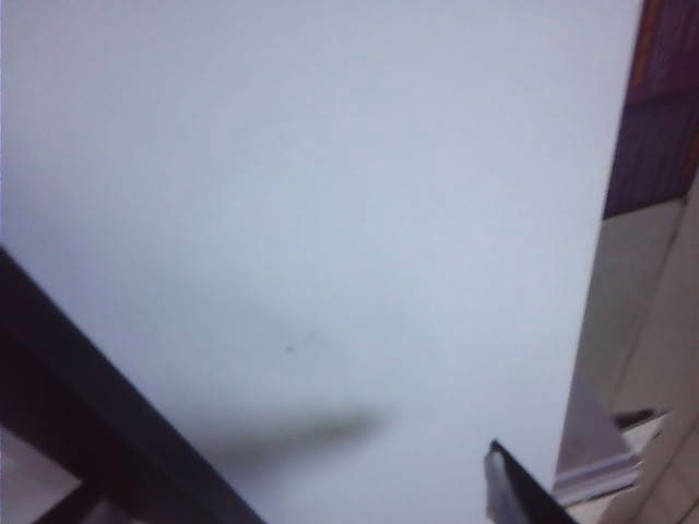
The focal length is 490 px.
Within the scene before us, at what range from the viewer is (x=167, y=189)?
74 mm

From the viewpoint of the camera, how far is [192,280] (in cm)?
8.3

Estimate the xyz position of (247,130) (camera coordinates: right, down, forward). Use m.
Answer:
(-0.016, -0.019, 0.072)

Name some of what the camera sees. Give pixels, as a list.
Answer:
- dark handle [98,404]

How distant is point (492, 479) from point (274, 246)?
0.192 feet

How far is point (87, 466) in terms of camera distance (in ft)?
0.271

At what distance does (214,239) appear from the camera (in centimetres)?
8.0

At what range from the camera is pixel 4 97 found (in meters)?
0.061

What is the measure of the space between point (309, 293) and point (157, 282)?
26 mm

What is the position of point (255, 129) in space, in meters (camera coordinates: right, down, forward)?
(-0.015, -0.020, 0.073)

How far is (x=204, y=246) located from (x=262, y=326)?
0.068ft

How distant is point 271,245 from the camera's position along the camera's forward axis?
0.275ft

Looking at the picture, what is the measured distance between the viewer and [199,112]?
69 mm

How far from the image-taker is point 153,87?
66mm
